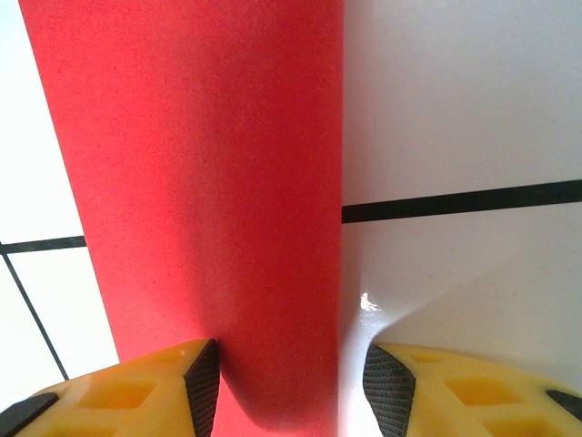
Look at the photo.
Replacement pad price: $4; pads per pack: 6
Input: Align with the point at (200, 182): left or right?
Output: left
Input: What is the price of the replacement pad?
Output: 4 dollars
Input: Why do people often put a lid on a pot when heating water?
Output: A lid traps heat and steam, so the water boils faster.
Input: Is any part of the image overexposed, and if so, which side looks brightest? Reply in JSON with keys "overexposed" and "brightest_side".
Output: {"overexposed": true, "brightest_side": "left"}
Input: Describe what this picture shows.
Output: A close-up wrist camera view shows a smooth red object lying on or held above a white surface crossed by black lines. Two yellow gripper fingers with dark pads reach in from the bottom of the frame.
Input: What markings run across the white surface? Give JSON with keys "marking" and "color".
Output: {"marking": "straight lines", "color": "black"}
